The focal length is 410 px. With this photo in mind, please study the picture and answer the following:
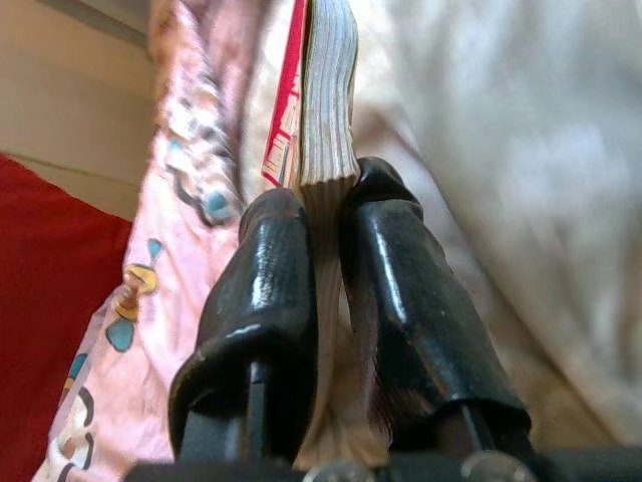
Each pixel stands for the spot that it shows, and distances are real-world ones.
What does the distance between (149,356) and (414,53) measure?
356mm

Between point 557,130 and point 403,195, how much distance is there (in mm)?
104

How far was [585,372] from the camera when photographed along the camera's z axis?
0.128m

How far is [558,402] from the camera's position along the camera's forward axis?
13.5 cm

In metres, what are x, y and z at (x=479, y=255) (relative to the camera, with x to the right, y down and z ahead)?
(0.067, 0.007, 0.163)

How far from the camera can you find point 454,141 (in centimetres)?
18.7

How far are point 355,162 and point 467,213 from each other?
10.5cm

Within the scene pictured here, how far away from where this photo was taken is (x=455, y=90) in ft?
0.636

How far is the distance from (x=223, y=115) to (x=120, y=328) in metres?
0.279

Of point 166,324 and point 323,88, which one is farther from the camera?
point 166,324

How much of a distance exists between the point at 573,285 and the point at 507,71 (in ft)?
0.318

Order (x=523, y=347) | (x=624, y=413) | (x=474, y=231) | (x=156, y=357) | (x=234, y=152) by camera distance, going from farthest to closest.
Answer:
(x=234, y=152)
(x=156, y=357)
(x=474, y=231)
(x=523, y=347)
(x=624, y=413)

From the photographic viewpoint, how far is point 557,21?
0.518ft

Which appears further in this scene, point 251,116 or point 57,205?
point 57,205

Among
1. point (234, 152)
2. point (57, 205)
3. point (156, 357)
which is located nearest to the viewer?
point (156, 357)

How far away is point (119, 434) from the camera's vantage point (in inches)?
15.13

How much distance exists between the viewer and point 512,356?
148 millimetres

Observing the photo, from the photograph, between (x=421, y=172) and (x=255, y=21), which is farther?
(x=255, y=21)

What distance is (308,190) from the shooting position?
8.0cm

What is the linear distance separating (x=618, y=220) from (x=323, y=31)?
0.110 m

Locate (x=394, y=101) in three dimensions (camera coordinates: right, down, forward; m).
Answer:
(0.045, -0.079, 0.229)

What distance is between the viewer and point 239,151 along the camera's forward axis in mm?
437

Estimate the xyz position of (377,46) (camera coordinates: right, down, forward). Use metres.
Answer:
(0.039, -0.125, 0.258)
